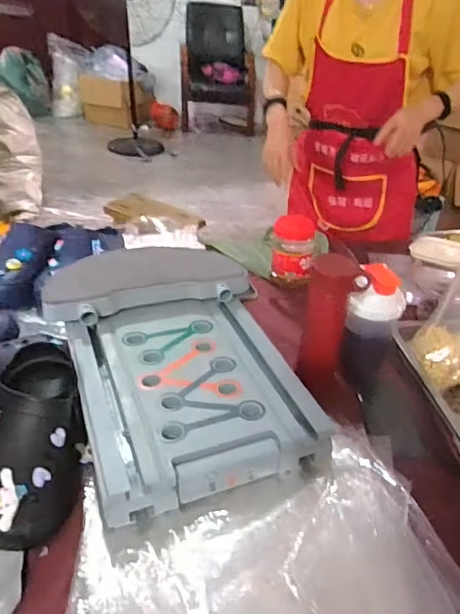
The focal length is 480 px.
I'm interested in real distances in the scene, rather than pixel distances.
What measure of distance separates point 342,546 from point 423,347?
1.324 feet

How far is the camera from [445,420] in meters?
0.713

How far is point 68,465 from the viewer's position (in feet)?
1.993

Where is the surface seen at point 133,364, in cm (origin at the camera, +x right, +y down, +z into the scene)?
(-14.1, 9.2, 75.4)

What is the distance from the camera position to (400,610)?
47.0 centimetres

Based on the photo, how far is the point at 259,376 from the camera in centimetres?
72.1

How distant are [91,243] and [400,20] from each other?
0.842 meters

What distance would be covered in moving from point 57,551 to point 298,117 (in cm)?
123.9

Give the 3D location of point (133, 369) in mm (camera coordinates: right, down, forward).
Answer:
(-141, 98, 745)

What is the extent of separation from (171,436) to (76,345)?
253 millimetres

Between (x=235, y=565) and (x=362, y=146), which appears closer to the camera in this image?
(x=235, y=565)

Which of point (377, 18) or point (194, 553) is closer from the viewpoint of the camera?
point (194, 553)

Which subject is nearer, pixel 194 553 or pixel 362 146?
pixel 194 553

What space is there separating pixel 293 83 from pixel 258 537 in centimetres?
121.0

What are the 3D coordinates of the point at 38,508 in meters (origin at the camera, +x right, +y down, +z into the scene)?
(-0.211, 0.229, 0.555)

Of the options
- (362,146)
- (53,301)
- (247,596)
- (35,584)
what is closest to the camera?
(247,596)

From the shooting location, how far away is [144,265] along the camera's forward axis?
0.867m

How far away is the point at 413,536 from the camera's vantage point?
515 mm

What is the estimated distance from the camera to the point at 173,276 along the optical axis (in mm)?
880

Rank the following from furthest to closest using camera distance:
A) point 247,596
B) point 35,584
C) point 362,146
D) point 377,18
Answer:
point 362,146 > point 377,18 > point 35,584 > point 247,596

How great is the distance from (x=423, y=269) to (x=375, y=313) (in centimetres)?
34.3

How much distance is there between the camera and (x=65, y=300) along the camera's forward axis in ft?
2.701

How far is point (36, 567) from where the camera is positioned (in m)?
0.543
